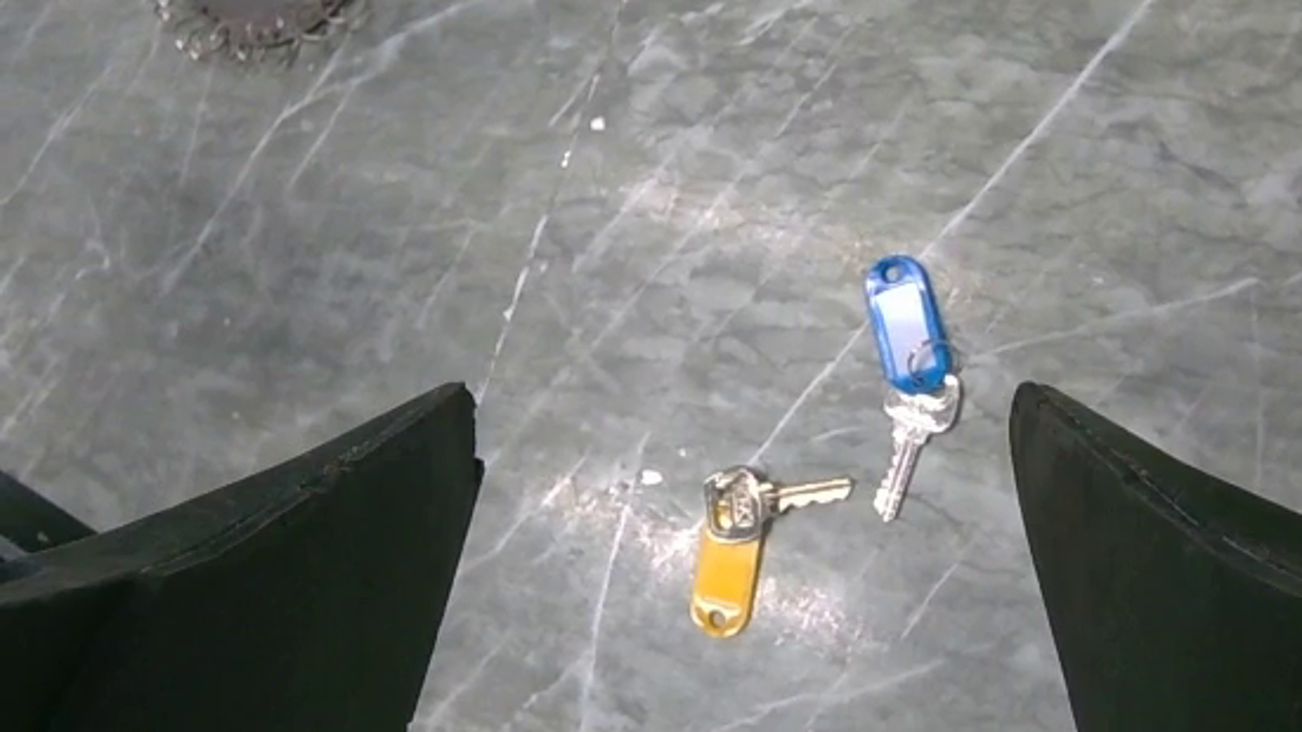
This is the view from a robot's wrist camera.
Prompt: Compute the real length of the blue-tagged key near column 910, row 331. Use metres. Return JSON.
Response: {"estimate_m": 0.049}

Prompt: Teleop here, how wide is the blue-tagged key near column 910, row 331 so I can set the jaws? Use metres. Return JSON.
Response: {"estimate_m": 0.024}

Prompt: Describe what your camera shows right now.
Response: Two keys, one with a blue tag and one with a yellow tag, lie on a grey, white-veined stone-like surface between my dark gripper fingers, with part of a round, rough-edged object at the top left.

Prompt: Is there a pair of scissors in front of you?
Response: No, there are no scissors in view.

